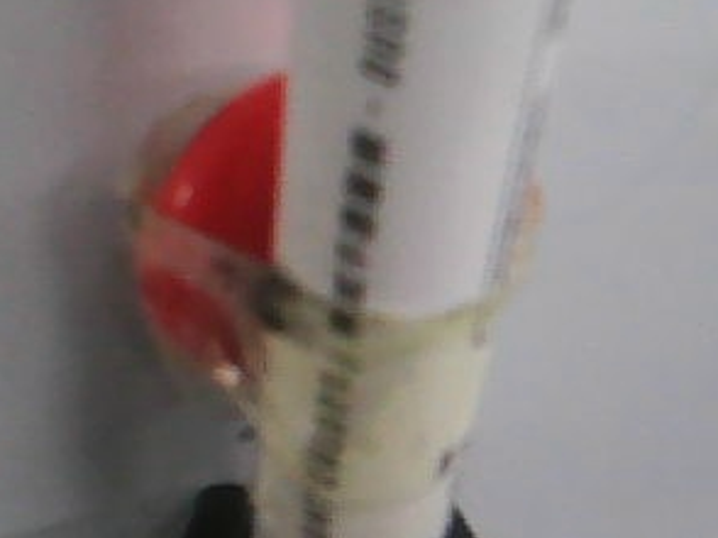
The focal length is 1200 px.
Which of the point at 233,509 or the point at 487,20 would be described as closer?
the point at 487,20

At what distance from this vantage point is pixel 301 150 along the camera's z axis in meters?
0.07

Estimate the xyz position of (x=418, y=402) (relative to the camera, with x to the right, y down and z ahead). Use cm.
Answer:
(0.4, 0.9, 8.0)

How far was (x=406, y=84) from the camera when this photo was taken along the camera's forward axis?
66mm

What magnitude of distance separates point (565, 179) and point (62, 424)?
51 millimetres

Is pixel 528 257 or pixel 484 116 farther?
pixel 528 257

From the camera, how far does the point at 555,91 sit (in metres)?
0.10

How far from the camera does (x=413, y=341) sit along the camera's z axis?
0.251ft

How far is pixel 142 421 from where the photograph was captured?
11.2 cm

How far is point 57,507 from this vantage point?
0.12 meters

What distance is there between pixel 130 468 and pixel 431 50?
0.07 meters

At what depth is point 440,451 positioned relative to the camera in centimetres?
8.5

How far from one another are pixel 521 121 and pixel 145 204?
3.5 cm

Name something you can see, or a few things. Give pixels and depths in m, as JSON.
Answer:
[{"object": "red round magnet", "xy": [211, 199], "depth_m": 0.092}, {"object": "white marker", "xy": [411, 140], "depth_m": 0.068}]

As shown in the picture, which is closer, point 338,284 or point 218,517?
point 338,284

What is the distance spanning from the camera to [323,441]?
81mm

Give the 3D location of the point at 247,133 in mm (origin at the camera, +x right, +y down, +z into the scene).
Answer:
(-8, -10, 91)
